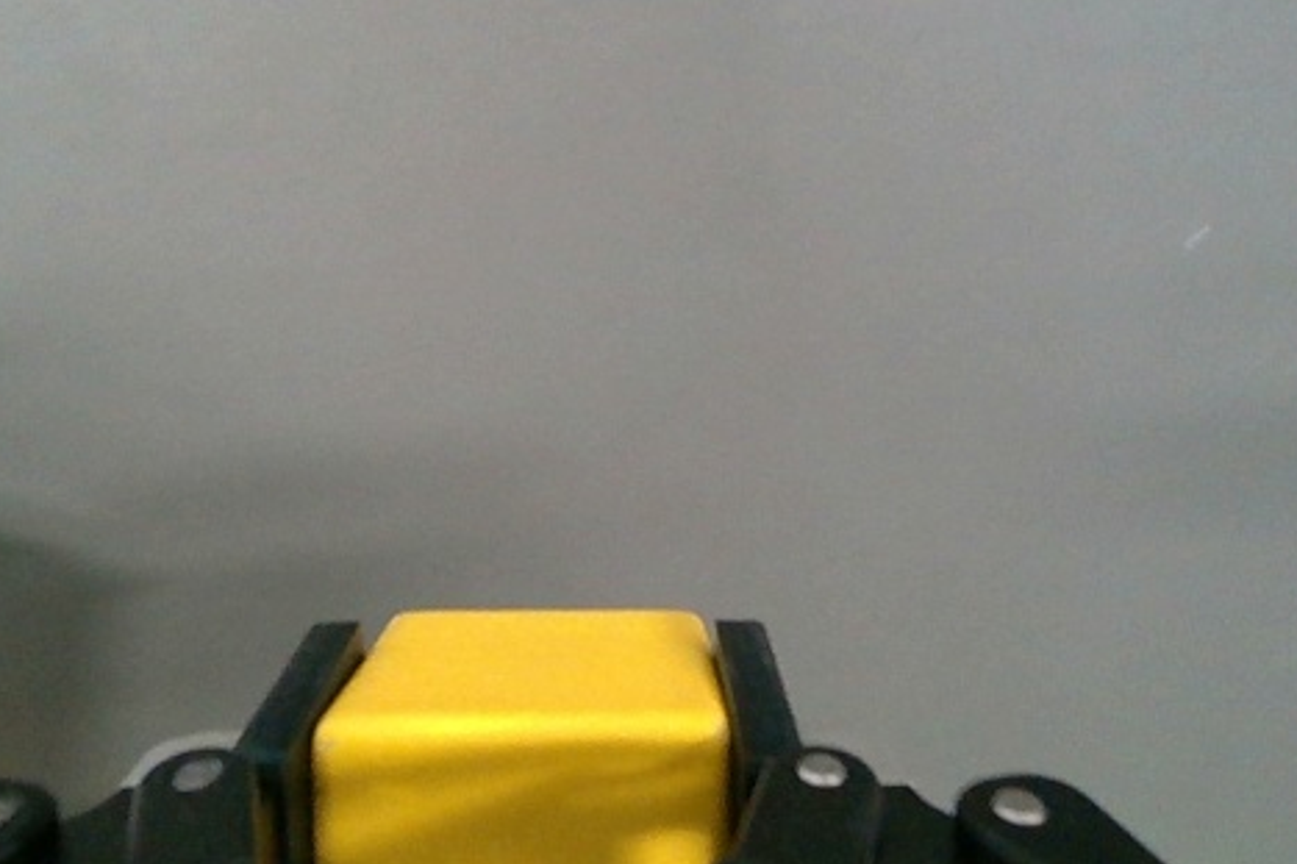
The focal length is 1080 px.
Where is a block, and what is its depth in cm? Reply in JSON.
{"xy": [517, 768], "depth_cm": 12.3}
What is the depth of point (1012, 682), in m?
0.571
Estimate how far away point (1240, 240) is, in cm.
52.0
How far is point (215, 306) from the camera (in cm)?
53.6
